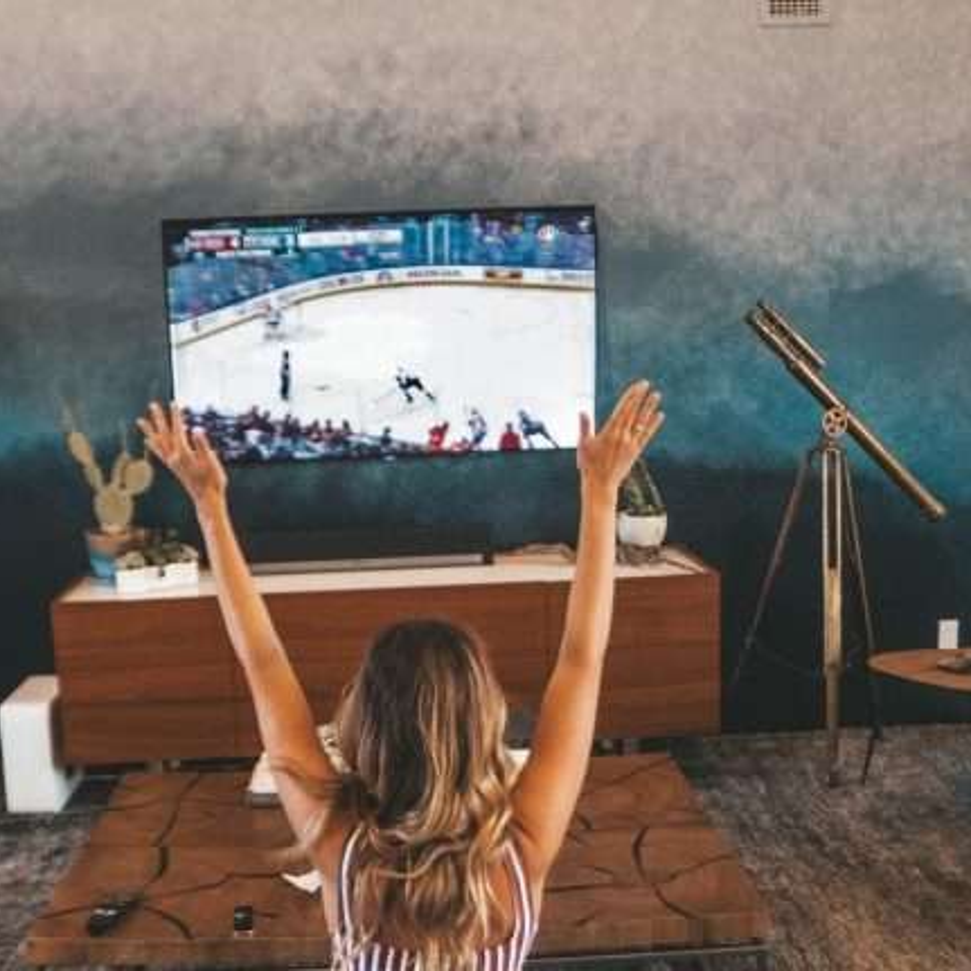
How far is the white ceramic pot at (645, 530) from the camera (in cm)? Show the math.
Endpoints: (616, 530), (667, 530)
Actual size ≈ 16.8 cm
Size in the image = 667 - 616 = 51 px
Focal length ≈ 1240 px
Distance from the camera = focal length × actual size / size in the image = 1240 × 16.8 / 51 = 408.5 cm
